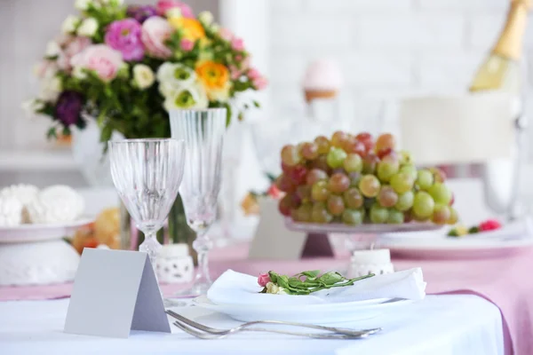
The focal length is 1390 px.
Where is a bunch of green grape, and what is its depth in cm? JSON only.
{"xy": [360, 183], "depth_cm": 180.3}
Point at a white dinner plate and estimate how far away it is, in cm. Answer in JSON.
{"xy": [305, 310], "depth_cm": 135.6}
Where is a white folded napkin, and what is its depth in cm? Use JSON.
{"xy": [356, 291], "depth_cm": 142.9}
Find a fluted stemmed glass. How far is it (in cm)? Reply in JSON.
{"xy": [200, 179], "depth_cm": 165.8}
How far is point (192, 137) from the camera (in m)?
1.651
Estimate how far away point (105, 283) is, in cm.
138.7
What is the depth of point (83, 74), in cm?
189.8
